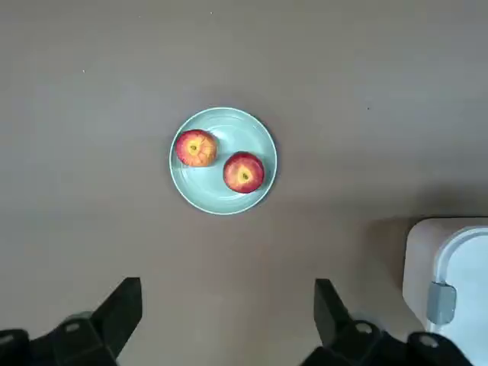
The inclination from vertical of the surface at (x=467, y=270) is 88°.
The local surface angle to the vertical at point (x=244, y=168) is 85°.
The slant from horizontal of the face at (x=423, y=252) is 79°.
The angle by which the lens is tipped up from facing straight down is 9°.
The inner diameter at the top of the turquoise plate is 18.8 centimetres.
